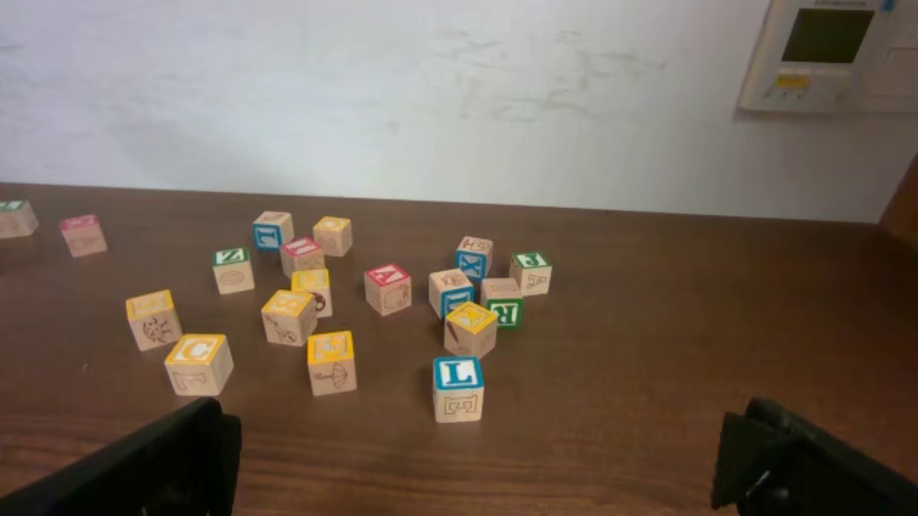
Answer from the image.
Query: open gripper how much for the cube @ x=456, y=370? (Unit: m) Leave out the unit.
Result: 0.032
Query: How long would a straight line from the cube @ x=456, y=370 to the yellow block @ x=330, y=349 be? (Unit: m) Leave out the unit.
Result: 0.090
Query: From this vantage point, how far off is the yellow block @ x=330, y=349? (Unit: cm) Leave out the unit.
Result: 32.4
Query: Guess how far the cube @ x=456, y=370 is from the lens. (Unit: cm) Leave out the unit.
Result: 31.0
